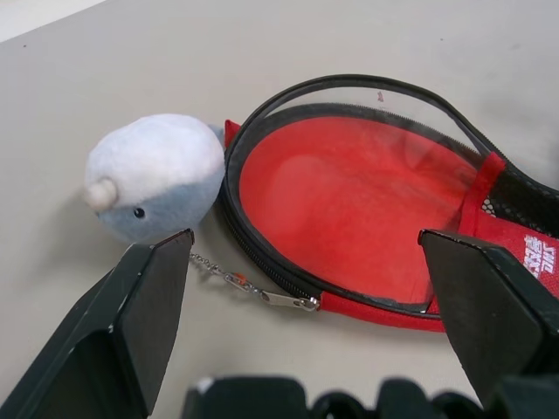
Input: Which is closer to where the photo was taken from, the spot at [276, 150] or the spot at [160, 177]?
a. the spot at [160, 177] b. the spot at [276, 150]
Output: a
